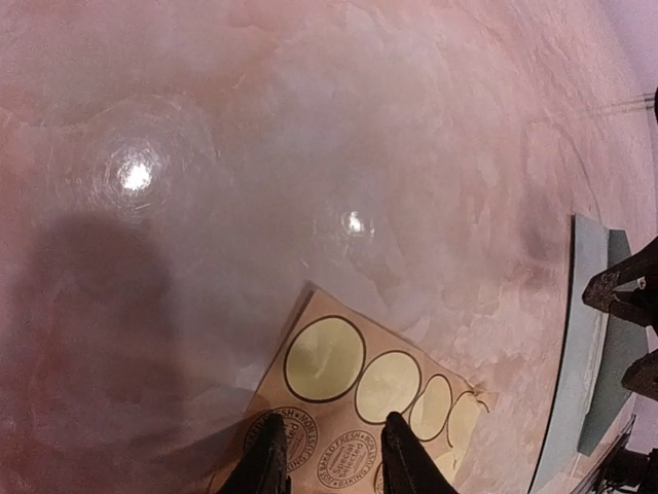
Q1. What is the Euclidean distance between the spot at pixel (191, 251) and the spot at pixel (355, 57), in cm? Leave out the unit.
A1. 8.0

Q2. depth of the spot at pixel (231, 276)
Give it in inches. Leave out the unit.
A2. 3.5

